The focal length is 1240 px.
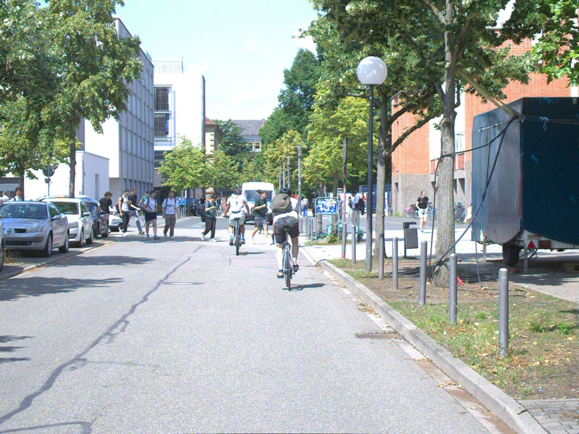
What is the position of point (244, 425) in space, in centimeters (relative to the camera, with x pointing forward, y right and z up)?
(823, -30, -138)

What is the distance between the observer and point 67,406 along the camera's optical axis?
9.03 meters

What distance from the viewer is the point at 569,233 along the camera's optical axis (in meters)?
21.2

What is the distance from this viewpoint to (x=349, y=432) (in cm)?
798

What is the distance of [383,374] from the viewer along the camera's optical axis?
10.9 meters

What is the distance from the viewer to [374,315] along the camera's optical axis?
53.3 ft

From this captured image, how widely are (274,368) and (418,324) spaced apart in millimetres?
3377

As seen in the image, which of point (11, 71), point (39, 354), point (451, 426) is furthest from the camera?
point (11, 71)

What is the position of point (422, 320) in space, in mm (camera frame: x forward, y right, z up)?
(14342, 1531, -1189)

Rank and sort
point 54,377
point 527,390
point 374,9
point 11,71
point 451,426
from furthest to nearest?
point 11,71
point 374,9
point 54,377
point 527,390
point 451,426

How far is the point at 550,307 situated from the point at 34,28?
1496cm

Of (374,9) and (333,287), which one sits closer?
(374,9)

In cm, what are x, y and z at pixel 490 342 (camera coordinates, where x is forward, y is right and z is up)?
(1143, 185, -114)

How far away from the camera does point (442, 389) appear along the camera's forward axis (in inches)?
388

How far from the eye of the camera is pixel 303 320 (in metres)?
15.6

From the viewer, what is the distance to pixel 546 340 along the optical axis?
1210cm

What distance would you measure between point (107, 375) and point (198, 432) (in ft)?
9.11

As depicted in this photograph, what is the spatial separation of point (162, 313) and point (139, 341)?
3.33 meters

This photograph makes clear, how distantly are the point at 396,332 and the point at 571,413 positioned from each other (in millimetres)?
6084

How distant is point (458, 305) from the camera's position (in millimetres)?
16062

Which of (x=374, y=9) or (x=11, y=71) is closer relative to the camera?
(x=374, y=9)

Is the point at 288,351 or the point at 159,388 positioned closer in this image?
the point at 159,388

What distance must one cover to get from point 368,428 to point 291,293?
38.6ft
